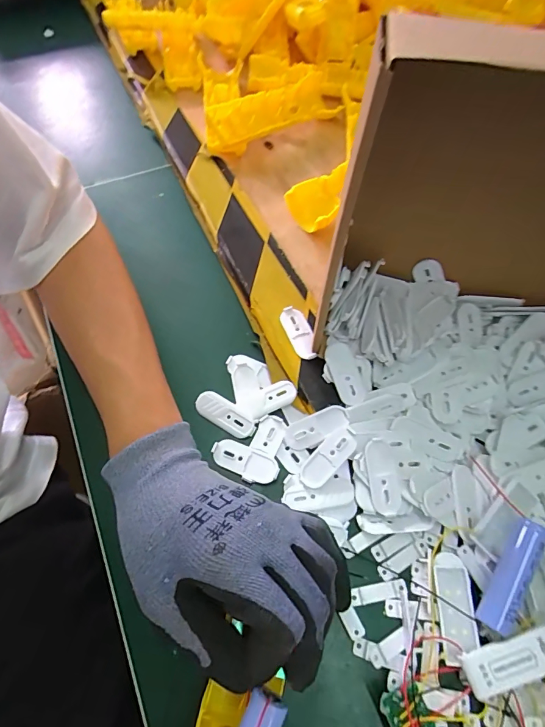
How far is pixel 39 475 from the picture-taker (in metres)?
0.38

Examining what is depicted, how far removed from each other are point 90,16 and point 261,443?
665 mm

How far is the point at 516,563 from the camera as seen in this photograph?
22.8 cm

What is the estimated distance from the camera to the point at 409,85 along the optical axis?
0.16 meters

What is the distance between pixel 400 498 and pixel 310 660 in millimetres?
109

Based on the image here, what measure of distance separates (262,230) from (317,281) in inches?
3.13

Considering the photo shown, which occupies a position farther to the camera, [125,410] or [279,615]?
[125,410]

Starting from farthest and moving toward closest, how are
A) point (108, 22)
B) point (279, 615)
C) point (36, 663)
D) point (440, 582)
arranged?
point (108, 22)
point (36, 663)
point (440, 582)
point (279, 615)

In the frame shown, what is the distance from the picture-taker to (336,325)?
0.29 meters

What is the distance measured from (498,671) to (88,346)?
311 mm

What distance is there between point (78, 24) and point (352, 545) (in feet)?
2.41

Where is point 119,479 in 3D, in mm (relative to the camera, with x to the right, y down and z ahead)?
(-91, 69, 234)

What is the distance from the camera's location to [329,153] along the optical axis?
40.7 cm

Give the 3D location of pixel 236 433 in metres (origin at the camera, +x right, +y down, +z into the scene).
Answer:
(-0.027, 0.052, 0.295)

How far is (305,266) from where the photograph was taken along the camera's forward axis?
348 millimetres

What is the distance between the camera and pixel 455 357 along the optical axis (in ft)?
0.94

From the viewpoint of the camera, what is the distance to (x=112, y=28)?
51.1 cm

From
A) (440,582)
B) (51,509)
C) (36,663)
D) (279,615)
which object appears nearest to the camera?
(279,615)

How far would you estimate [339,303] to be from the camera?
0.29m

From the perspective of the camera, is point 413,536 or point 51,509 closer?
point 413,536

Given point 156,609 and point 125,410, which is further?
point 125,410

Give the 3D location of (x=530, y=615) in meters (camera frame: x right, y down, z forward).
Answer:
(0.148, 0.144, 0.227)

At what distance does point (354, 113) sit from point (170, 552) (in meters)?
0.46
